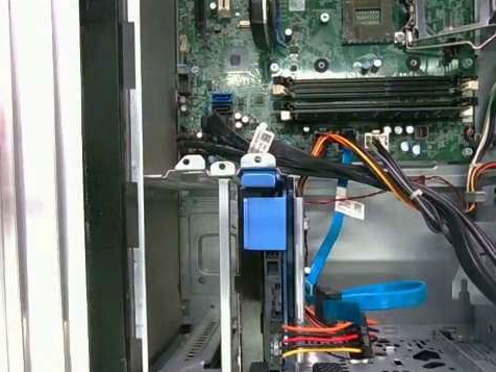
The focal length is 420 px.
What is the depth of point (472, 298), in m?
0.299
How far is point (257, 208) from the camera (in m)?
0.207
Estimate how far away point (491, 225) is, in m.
0.291
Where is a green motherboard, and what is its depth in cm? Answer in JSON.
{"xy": [327, 48], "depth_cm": 34.0}
